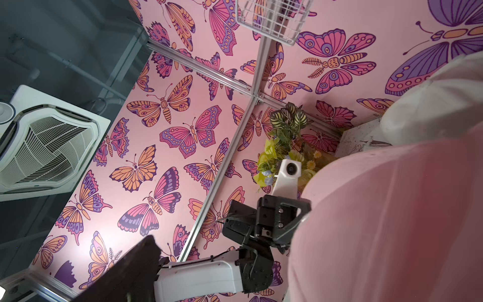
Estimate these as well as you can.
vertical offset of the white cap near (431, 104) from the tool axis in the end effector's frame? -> It's 36 millimeters up.
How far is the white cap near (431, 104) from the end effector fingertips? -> Distance is 310 millimeters.
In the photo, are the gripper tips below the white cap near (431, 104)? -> Yes.
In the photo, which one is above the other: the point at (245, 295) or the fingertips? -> In the photo, the fingertips are above the point at (245, 295).
